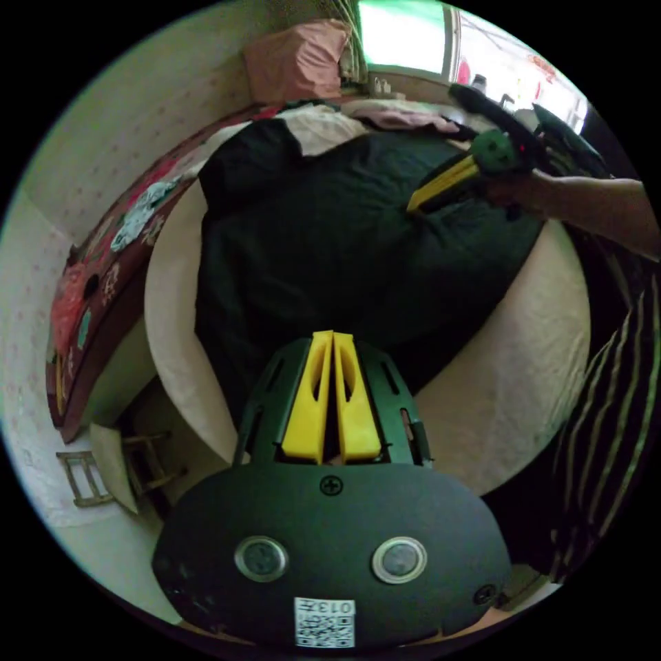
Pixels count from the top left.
- Is the spot at pixel (x=222, y=192) located more distant from the camera compared to the spot at pixel (x=197, y=415)?
Options: No | Yes
- Yes
- Say which is more distant from the camera: the spot at pixel (x=219, y=332) or the spot at pixel (x=329, y=226).
Options: the spot at pixel (x=329, y=226) | the spot at pixel (x=219, y=332)
- the spot at pixel (x=329, y=226)
- Estimate the distance between the camera and the spot at pixel (x=264, y=289).
Options: 2.8 inches | 16.9 inches | 9.3 inches | 5.1 inches
- 9.3 inches
- Checking: how far is the spot at pixel (x=180, y=373) from my camera right now?
Options: 4.3 inches | 8.9 inches
- 8.9 inches
- Could you estimate how far the spot at pixel (x=445, y=217) is from the camera?
Options: 6.5 inches | 10.0 inches
- 10.0 inches
